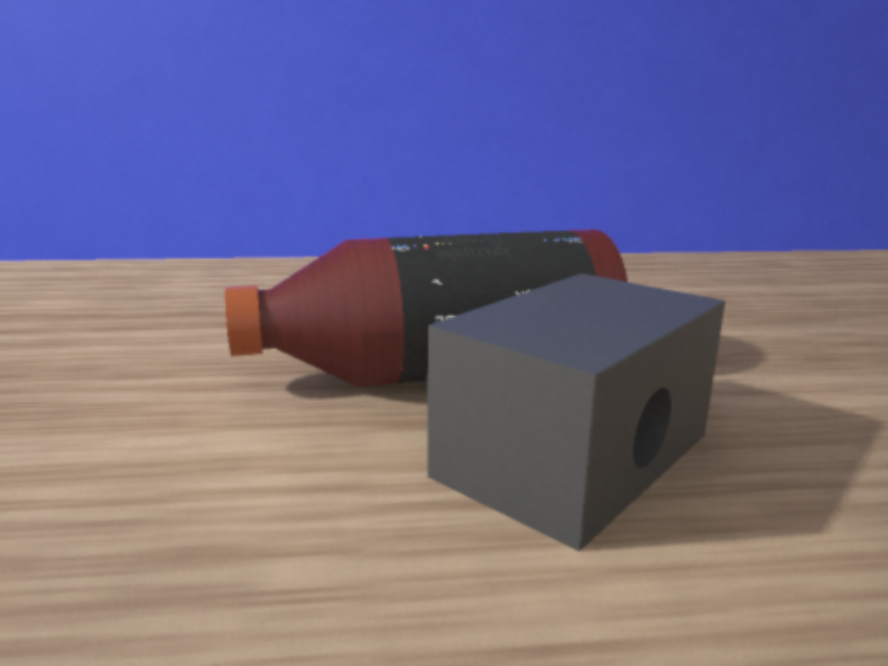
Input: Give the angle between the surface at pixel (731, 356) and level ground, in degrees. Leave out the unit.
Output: 0
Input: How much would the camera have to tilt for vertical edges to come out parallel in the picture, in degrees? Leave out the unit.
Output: 19
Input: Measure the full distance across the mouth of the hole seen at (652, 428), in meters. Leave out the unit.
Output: 0.03
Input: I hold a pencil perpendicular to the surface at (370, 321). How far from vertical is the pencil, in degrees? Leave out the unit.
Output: 79
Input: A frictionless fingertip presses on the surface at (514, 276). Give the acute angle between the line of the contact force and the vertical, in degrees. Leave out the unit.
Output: 53
